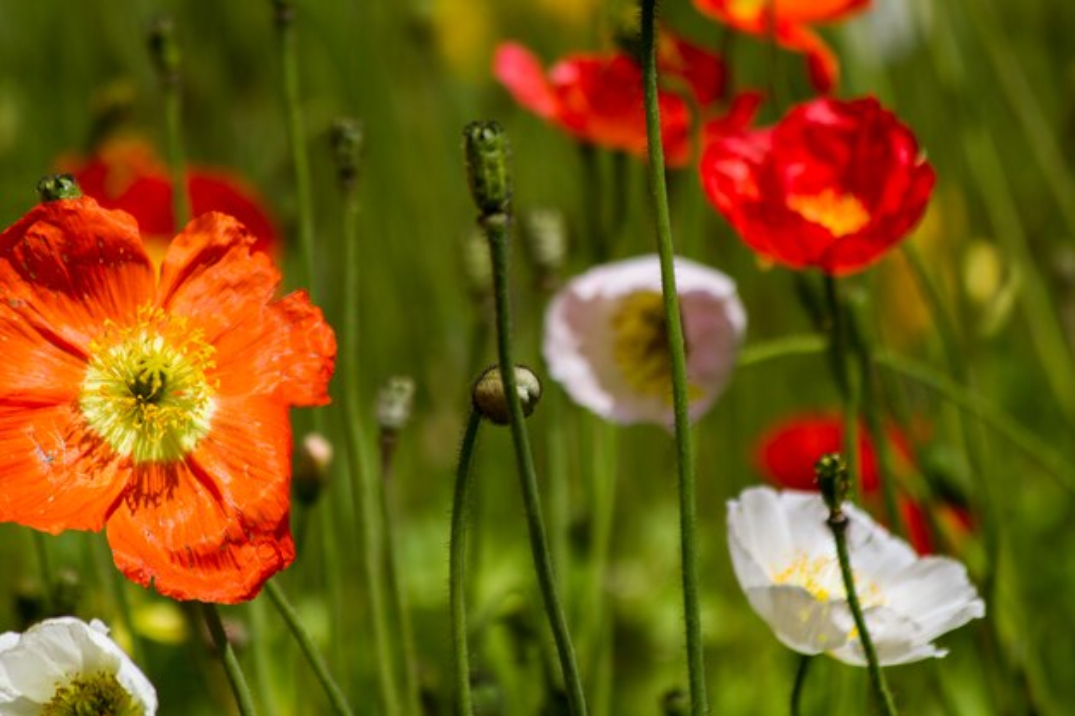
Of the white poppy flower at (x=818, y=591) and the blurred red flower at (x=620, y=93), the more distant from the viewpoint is the blurred red flower.
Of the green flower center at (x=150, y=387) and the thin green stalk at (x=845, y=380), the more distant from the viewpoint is the thin green stalk.
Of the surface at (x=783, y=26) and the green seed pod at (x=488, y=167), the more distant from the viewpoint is the surface at (x=783, y=26).
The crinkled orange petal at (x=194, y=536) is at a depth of 47.8 centimeters.
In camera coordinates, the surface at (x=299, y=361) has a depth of 48.7 centimeters.
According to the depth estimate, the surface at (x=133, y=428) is 49.9 centimeters from the camera.
